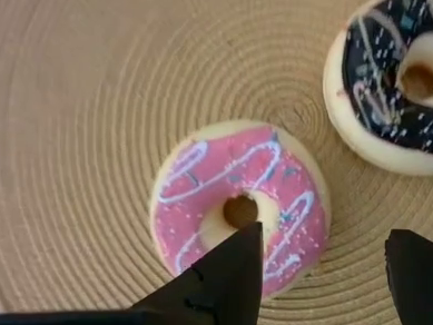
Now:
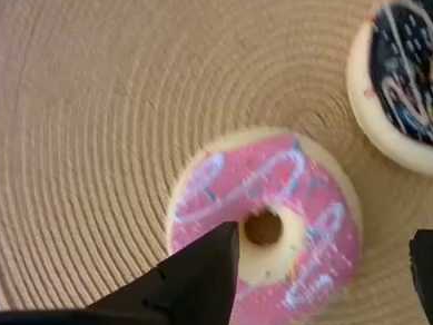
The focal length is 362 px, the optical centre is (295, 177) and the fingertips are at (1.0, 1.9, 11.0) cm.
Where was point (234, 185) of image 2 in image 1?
[216, 171]
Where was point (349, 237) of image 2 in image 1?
[317, 222]
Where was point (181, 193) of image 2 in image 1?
[167, 176]
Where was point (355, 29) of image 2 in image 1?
[333, 36]
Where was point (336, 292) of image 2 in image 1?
[303, 270]
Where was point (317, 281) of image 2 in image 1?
[287, 259]
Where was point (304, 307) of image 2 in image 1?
[273, 283]
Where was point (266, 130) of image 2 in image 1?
[247, 122]
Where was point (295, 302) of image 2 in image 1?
[266, 277]
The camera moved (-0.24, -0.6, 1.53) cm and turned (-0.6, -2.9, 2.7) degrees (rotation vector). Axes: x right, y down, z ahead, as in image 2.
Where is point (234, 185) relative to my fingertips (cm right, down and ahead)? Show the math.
Match in image 1: (216, 171)
Lens distortion: small
With the camera's turn undone = (216, 171) rotated by (0.6, 2.9, -2.7) degrees = (235, 171)
Shift in y = 171 - 185 = -14 px
Pixels from centre = 171 - 177 = -6 px
Depth = (focal length * move down - pixels from centre * move ahead) / shift = (362 * (-0.6) - (-6) * 1.53) / (-14) = (-217.2 - (-9.18)) / (-14) = -208.02 / (-14) = 14.9 cm
Right of the camera = (x - centre x) * depth / focal length = (234 - 295) * 14.9 / 362 = -2.5 cm
Down from the camera = (y - centre y) * depth / focal length = (185 - 177) * 14.9 / 362 = 0.3 cm
Offset = (right, down, depth) - fingertips = (-2.5, 0.3, 14.9) - (1.0, 1.9, 11.0) = (-3.5, -1.6, 3.9) cm
Between the fingers? no
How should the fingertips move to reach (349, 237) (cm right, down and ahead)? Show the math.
Match in image 1: (317, 222)
Lens distortion: small
With the camera's turn undone = (317, 222) rotated by (0.6, 2.9, -2.7) degrees = (337, 217)
Shift in y = 217 - 237 = -20 px
Pixels from centre = 217 - 177 = 40 px
Depth = (focal length * move down - pixels from centre * move ahead) / shift = (362 * (-0.6) - 40 * 1.53) / (-20) = (-217.2 - 61.2) / (-20) = -278.4 / (-20) = 13.9 cm
Right of the camera = (x - centre x) * depth / focal length = (349 - 295) * 13.9 / 362 = 2.1 cm
Down from the camera = (y - centre y) * depth / focal length = (237 - 177) * 13.9 / 362 = 2.3 cm
Offset = (right, down, depth) - fingertips = (2.1, 2.3, 13.9) - (1.0, 1.9, 11.0) = (1.1, 0.4, 2.9) cm
Between the fingers? no
